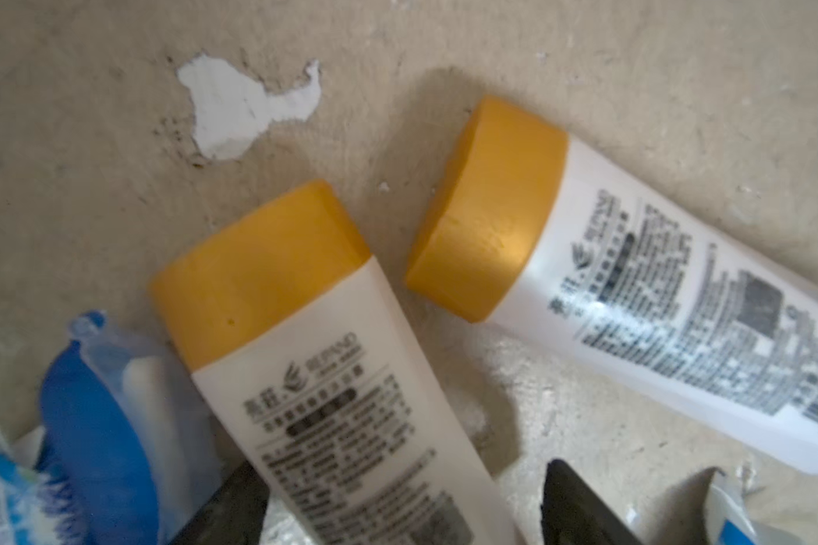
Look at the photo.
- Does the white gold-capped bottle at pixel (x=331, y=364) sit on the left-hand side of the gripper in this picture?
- Yes.
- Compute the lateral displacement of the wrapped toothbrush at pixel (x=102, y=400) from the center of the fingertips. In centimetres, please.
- Left: 6 cm.
